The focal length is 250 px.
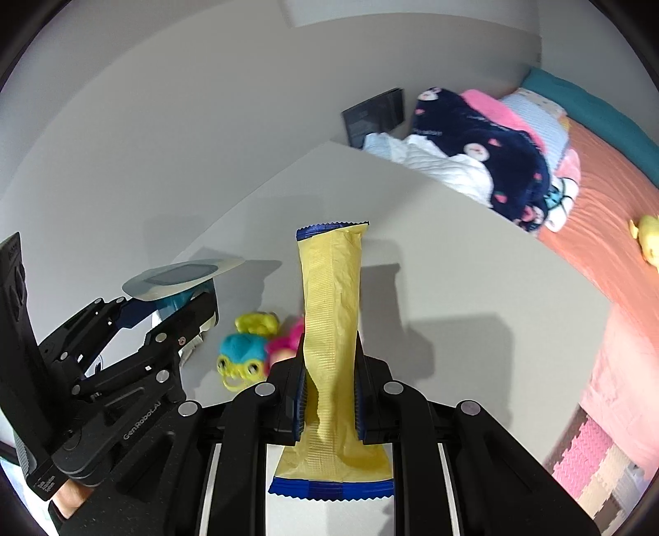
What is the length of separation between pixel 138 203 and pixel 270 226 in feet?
0.62

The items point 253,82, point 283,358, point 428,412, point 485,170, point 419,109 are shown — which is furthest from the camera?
point 419,109

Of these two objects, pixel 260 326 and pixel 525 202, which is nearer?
pixel 260 326

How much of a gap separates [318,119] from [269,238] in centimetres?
22.8

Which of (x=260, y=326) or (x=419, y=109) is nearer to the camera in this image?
(x=260, y=326)

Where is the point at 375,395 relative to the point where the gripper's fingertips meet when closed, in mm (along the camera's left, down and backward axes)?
(-14, 2, 53)

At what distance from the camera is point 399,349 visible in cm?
19.8

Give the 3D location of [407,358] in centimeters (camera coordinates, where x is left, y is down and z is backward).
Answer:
(-6.3, 6.6, -19.2)

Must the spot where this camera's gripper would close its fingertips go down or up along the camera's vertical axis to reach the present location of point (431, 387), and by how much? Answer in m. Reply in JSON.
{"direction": "down", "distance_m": 0.050}

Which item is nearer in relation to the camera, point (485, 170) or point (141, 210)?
point (141, 210)

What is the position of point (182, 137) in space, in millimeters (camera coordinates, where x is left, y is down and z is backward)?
(187, -178, -244)

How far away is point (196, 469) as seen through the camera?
4.3 cm

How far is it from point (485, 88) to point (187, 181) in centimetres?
102.9

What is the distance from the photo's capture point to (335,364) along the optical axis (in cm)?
9.4

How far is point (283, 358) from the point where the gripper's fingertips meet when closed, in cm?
6.6

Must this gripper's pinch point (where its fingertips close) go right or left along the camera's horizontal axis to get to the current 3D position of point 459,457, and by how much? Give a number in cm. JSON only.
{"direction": "right", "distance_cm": 3.3}

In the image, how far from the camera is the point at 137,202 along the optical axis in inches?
9.79

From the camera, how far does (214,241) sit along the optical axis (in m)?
0.33

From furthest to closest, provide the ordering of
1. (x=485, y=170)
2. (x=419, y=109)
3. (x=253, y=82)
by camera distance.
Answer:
1. (x=419, y=109)
2. (x=485, y=170)
3. (x=253, y=82)

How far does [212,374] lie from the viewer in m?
0.23

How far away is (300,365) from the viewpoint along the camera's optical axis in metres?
0.10

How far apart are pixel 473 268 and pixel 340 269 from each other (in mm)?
164

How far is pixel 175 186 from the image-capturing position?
10.92 inches

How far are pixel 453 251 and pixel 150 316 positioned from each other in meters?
0.39

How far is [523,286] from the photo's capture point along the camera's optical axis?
0.19 m

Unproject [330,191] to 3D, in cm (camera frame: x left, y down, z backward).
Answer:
(-0.2, -11.4, -31.8)

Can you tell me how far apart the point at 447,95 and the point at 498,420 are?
0.52 meters
